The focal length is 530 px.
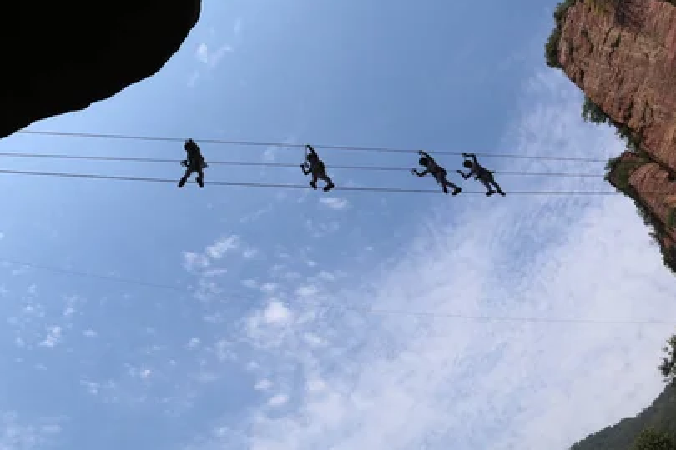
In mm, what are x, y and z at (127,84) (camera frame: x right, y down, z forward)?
(-4964, -3344, 12218)

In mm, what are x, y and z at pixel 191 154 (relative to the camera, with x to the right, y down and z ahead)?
(-4858, -2378, 17307)

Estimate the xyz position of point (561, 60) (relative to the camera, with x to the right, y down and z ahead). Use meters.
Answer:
(13.93, -10.32, 32.49)

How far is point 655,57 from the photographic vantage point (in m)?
24.7

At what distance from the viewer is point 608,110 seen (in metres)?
28.6

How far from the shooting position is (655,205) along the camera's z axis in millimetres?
26298

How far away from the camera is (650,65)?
2515 centimetres

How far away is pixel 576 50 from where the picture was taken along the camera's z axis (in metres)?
30.8

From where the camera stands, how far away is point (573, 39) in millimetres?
31021

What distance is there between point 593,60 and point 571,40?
2.70 metres

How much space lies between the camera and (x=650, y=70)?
25.2 m

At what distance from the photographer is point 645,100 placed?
25.7 m

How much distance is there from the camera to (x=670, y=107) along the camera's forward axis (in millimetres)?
24223
